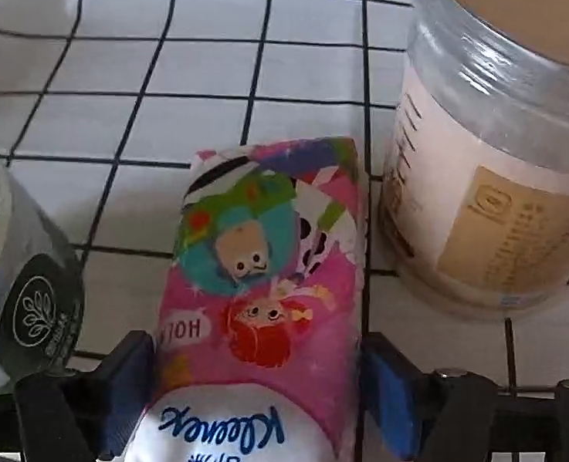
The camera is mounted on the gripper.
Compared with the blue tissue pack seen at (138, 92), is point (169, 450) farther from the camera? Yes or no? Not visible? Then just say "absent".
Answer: absent
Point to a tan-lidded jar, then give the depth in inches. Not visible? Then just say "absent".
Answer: (537, 115), 4.1 inches
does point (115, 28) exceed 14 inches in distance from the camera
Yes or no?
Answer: No.
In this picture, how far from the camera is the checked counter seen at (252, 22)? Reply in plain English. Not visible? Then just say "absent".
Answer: 10.1 inches or so.
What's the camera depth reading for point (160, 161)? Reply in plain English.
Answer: Depth: 8.2 inches.
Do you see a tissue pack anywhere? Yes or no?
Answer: Yes.
